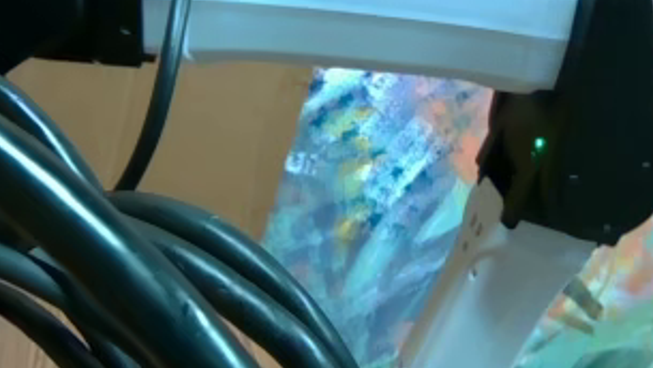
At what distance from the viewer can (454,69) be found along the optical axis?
1.005 ft

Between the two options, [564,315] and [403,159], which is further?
[564,315]

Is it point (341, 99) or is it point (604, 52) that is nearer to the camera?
point (604, 52)

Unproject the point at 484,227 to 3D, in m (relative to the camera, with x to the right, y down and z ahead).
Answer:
(0.084, 0.023, 0.362)

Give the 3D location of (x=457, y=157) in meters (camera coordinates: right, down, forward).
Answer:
(0.196, -0.040, 1.029)

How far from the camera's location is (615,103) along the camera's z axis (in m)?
0.31

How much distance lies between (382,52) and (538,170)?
0.09 metres

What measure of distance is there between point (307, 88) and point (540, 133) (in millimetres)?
599

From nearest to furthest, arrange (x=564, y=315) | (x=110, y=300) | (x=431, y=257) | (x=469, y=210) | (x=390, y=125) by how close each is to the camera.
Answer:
(x=110, y=300) → (x=469, y=210) → (x=390, y=125) → (x=431, y=257) → (x=564, y=315)

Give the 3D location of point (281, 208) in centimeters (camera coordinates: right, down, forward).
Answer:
(-6.1, 3.4, 99.0)

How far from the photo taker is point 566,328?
128.0cm

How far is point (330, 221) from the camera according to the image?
3.354 feet

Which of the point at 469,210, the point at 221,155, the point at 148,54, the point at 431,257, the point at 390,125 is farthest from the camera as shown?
the point at 431,257

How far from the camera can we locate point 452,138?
1010mm

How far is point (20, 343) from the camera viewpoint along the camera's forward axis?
2.218 ft

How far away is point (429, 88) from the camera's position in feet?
3.17

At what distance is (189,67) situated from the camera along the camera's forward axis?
843 millimetres

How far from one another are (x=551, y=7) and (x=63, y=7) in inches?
7.69

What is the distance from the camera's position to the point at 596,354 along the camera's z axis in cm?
133.6

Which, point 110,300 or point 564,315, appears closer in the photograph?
point 110,300

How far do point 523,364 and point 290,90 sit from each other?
2.443 ft

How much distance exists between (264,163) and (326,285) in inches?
9.75

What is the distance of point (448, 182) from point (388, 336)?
29.4 cm
